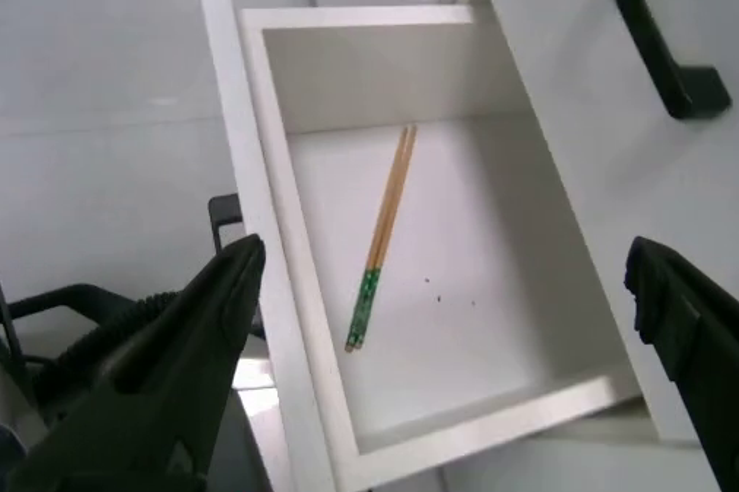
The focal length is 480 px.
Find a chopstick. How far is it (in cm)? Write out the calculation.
Location: (406, 140)
Opposite edges: (353, 348), (410, 126)
Size in pixels = sqrt((410 - 353)^2 + (348 - 126)^2) = 229 px
True size ≈ 21.9 cm
Depth = focal length * true size / size in pixels = 480 * 21.9 / 229 = 45.9 cm
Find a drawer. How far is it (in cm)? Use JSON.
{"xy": [491, 359], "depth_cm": 41.6}
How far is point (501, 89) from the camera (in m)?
0.453
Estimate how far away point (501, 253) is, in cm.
43.6
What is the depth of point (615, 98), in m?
0.238
